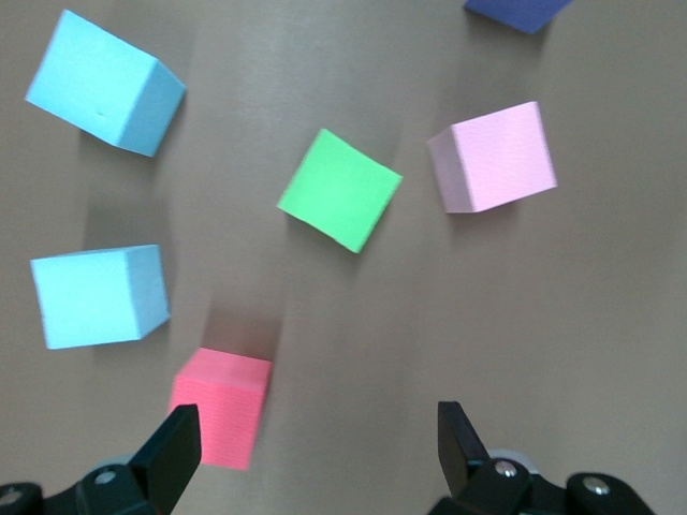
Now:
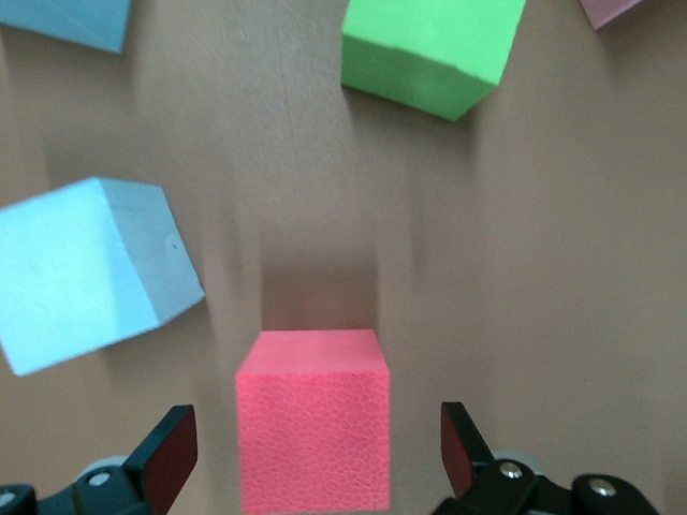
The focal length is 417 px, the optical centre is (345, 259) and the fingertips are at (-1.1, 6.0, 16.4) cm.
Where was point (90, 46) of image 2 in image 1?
[133, 152]
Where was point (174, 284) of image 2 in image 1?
[152, 310]
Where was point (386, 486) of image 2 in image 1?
[248, 456]
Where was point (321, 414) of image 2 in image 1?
[220, 409]
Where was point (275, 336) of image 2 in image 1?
[207, 353]
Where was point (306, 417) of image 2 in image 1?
[211, 409]
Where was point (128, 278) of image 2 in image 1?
[128, 309]
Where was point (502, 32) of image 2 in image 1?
[363, 227]
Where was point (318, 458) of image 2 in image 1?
[212, 434]
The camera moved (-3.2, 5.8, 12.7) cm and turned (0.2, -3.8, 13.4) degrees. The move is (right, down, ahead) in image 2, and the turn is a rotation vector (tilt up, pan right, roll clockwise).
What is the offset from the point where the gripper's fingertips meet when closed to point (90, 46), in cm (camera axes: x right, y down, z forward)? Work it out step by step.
Same point in image 1: (133, 152)
Lens distortion: small
Corrected for the turn = (133, 152) rotated by (-0.2, 3.8, -13.4) degrees = (149, 204)
Shift in y = 204 - 46 = 158 px
Pixels from centre = 204 - 259 = -55 px
Depth = (focal length * move down - pixels from centre * move ahead) / shift = (417 * 5.8 - (-55) * 12.7) / 158 = (2418.6 - (-698.5)) / 158 = 3117.1 / 158 = 19.7 cm
Right of the camera: about -12.2 cm
Down from the camera: about -10.2 cm
From the fingertips = (right, down, depth) - fingertips = (-12.2, -10.2, 19.7) - (-1.1, 6.0, 16.4) = (-11.1, -16.2, 3.3) cm
If I closed now, would that point be between the fingertips? no
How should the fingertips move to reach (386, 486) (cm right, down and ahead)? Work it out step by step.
Same point in image 1: (248, 456)
Lens distortion: small
Corrected for the turn = (248, 456) rotated by (-0.2, 3.8, -13.4) degrees = (324, 470)
Shift in x = 324 - 386 = -62 px
Pixels from centre = 324 - 345 = -21 px
Depth = (focal length * move right - pixels from centre * move ahead) / shift = (417 * (-3.2) - (-21) * 12.7) / (-62) = (-1334.4 - (-266.7)) / (-62) = -1067.7 / (-62) = 17.2 cm
Right of the camera = (x - centre x) * depth / focal length = (386 - 345) * 17.2 / 417 = 1.7 cm
Down from the camera = (y - centre y) * depth / focal length = (486 - 259) * 17.2 / 417 = 9.4 cm
From the fingertips = (right, down, depth) - fingertips = (1.7, 9.4, 17.2) - (-1.1, 6.0, 16.4) = (2.8, 3.4, 0.8) cm
If I closed now, would that point be between the fingertips? no
